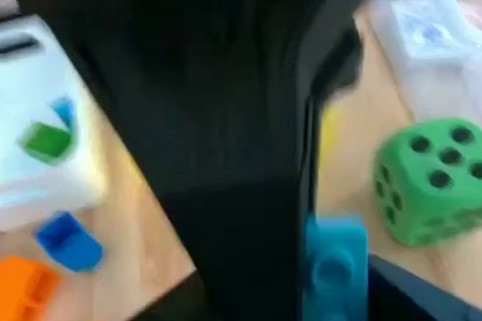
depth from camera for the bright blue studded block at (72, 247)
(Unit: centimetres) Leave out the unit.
32.1
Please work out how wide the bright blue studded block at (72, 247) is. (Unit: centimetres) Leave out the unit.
3.2
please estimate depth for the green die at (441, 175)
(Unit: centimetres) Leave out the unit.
29.4
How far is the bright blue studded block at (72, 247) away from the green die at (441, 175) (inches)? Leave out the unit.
11.4
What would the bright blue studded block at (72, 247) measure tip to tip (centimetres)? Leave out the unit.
5.7
